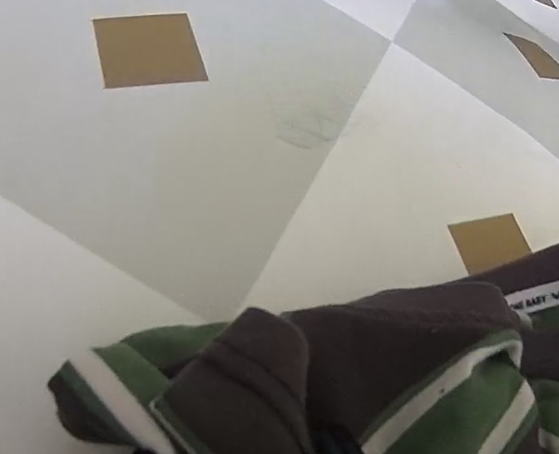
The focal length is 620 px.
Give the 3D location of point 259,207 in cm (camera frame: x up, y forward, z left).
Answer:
(0.7, 22.1, 0.7)

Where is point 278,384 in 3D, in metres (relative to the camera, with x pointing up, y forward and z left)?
(-0.032, 0.123, 0.000)

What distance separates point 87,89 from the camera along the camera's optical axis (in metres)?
0.225

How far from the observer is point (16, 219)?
185 millimetres

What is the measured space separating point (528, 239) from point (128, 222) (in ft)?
0.575

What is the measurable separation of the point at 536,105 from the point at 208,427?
29.0cm

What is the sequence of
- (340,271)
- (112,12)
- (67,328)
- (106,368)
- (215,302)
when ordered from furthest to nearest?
(112,12) > (340,271) > (215,302) > (67,328) > (106,368)

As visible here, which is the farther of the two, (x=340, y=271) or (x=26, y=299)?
(x=340, y=271)

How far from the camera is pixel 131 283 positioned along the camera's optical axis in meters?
0.187

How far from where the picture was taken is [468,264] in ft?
0.799

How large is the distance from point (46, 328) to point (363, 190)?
0.132m

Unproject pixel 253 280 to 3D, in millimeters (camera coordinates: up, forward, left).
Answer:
(-18, 204, 9)

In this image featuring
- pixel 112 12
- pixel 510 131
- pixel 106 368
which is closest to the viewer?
pixel 106 368

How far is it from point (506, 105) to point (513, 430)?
216 millimetres

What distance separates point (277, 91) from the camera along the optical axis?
10.13 inches

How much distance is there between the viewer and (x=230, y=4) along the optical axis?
28.1 cm

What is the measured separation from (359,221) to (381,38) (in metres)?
0.122

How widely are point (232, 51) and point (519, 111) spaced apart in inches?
6.36

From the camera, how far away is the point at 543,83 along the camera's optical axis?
34.7cm

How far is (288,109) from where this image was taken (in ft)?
0.832

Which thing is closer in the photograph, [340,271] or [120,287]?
[120,287]

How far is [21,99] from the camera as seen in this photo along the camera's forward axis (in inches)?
8.32

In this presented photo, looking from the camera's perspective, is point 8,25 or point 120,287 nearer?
point 120,287
